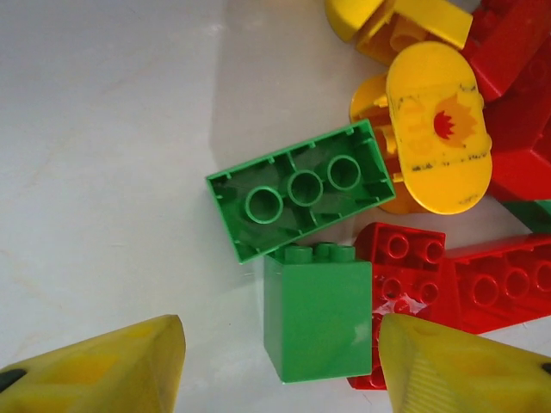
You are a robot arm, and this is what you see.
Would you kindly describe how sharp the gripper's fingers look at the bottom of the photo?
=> The gripper's fingers look rather soft and blurred.
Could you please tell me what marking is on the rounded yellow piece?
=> A red and orange flame-like design
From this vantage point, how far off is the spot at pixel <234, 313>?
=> Somewhere near 136 mm.
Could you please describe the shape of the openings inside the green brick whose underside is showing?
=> The openings are round, like the ends of short tubes.
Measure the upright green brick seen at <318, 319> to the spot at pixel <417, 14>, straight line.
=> Estimated: 115 mm.
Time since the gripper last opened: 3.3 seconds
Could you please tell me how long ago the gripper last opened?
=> 3.3 seconds
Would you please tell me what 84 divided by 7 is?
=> 12
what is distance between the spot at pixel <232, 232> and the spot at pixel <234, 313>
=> About 38 mm apart.
